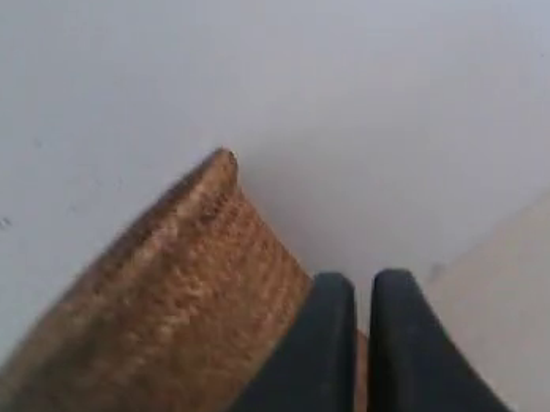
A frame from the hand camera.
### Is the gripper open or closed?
The gripper is almost closed, with just a narrow gap between its fingers.

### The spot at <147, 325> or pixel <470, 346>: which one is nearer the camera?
The spot at <147, 325>.

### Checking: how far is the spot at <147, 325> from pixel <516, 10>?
Approximately 373 mm.

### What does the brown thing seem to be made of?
Some kind of fabric

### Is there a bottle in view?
No, there isn't

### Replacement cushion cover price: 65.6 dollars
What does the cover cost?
The replacement cushion cover costs 65.6 dollars.

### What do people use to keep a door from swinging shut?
A doorstop

